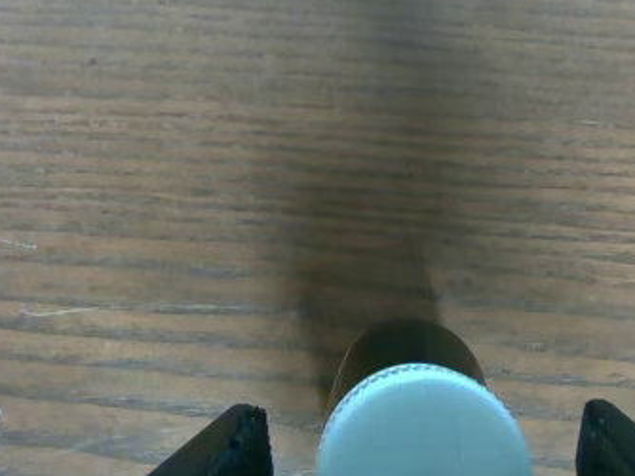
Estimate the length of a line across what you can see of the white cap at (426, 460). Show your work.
Physical size ≈ 2.8 cm
Opposite edges: (318, 460), (529, 460)
Apparent size = 529 − 318 = 211 px
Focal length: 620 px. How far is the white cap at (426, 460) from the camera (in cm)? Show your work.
Distance from the camera = focal length × physical size ÷ apparent size = 620 × 2.8 ÷ 211 = 8.2 cm
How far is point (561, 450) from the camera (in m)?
0.188
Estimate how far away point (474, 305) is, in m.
0.198
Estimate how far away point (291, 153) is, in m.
0.206
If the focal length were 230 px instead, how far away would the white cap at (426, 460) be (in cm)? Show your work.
Distance from the camera = focal length × physical size ÷ apparent size = 230 × 2.8 ÷ 211 = 3.1 cm
